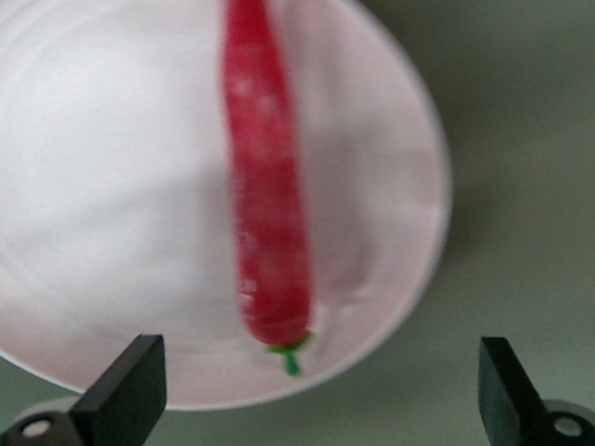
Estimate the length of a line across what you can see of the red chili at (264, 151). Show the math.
True size: about 2.3 cm
Opposite edges: (229, 155), (296, 149)
Apparent size = sqrt((296 - 229)^2 + (155 - 149)^2) = 67 px
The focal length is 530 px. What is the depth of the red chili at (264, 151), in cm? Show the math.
Depth = focal length * true size / apparent size = 530 * 2.3 / 67 = 18.2 cm
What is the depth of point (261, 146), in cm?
17.7
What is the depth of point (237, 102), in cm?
17.0
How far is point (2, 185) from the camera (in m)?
0.204
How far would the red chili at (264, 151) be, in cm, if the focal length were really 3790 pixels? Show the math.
Depth = focal length * true size / apparent size = 3790 * 2.3 / 67 = 130.1 cm
